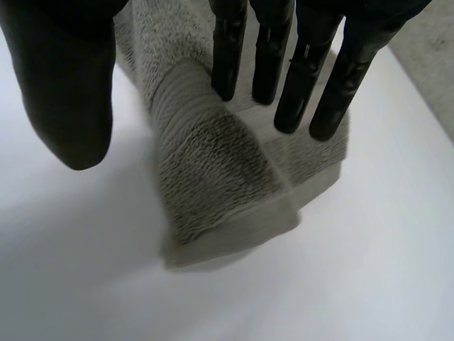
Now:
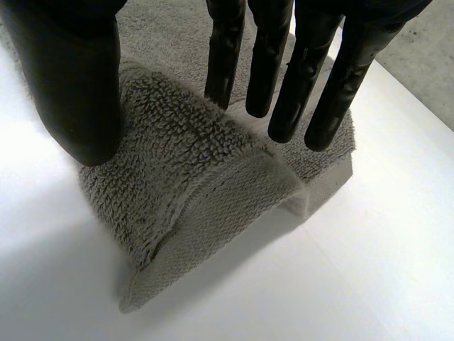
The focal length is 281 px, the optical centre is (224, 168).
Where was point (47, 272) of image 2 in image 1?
[90, 211]
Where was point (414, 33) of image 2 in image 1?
[442, 41]
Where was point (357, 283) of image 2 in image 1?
[316, 261]
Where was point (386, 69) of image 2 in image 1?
[406, 73]
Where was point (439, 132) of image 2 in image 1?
[438, 144]
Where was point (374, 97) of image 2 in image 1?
[383, 102]
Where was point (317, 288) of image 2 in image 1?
[283, 258]
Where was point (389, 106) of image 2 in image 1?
[396, 112]
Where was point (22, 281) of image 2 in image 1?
[74, 215]
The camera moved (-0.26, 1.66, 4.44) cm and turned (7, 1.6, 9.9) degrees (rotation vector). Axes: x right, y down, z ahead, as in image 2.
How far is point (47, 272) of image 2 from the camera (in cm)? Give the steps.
In image 1: (90, 211)
Lens distortion: small
With the camera's turn undone = (90, 211) rotated by (-7, -1.6, -9.9) degrees = (89, 272)
Shift in x = 89 - 47 = 42 px
Pixels from centre = 89 - 224 = -135 px
Depth = (focal length * move right - pixels from centre * move ahead) / shift = (281 * (-0.26) - (-135) * 4.44) / 42 = (-73.06 - (-599.4)) / 42 = 526.34 / 42 = 12.5 cm
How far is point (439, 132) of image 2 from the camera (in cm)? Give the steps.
In image 1: (438, 144)
Lens distortion: small
With the camera's turn undone = (438, 144) rotated by (-7, -1.6, -9.9) degrees = (420, 144)
Shift in x = 420 - 439 = -19 px
Pixels from centre = 420 - 224 = 196 px
Depth = (focal length * move right - pixels from centre * move ahead) / shift = (281 * (-0.26) - 196 * 4.44) / (-19) = (-73.06 - 870.24) / (-19) = -943.3 / (-19) = 49.6 cm
